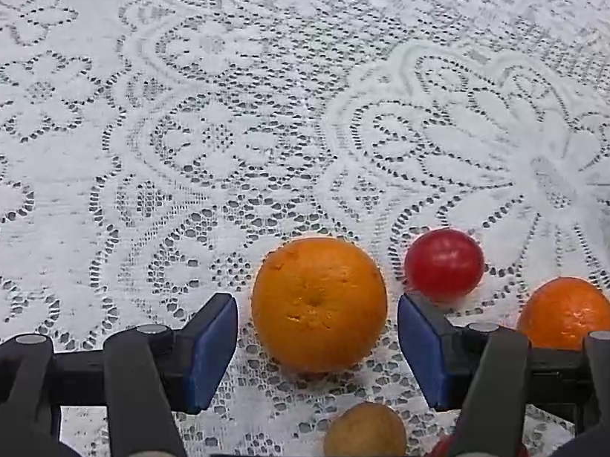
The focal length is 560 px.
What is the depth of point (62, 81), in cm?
26.3
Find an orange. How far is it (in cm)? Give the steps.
Location: (319, 295)
Endpoints: (251, 305), (387, 305)
Apparent size = 387 - 251 = 136 px
Actual size: about 4.5 cm
Distance = focal length * actual size / apparent size = 560 * 4.5 / 136 = 18.5 cm
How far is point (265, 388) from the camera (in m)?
0.182
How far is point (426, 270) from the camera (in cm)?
21.0
